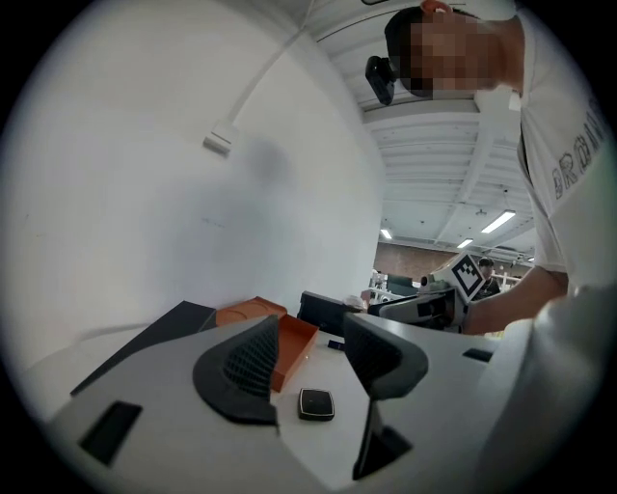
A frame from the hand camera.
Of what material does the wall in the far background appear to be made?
The wall in the far background appears to be made of brick.
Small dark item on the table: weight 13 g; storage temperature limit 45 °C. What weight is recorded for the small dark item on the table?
The recorded weight of the small dark item is 13 g.
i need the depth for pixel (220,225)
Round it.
41 cm
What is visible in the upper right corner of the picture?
A person
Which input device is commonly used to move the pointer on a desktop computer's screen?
A mouse
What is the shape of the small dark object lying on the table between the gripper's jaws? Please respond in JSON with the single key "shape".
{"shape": "rounded square"}
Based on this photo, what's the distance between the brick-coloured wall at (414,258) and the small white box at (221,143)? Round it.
527 cm
